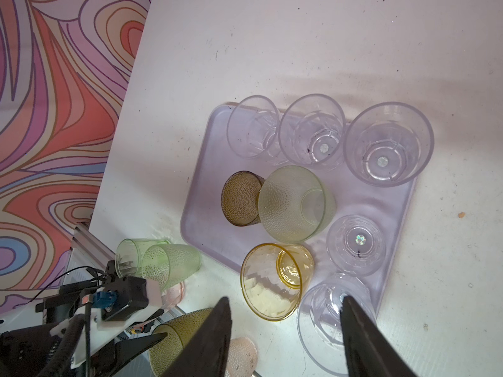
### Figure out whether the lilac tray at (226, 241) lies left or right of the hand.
left

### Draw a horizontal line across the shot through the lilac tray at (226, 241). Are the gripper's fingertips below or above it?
below

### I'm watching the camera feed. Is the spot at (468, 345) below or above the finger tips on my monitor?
below

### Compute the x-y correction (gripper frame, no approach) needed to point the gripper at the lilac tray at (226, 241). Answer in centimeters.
left 10.0 / down 17.3

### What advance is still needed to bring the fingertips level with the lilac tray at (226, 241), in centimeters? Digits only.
24.8

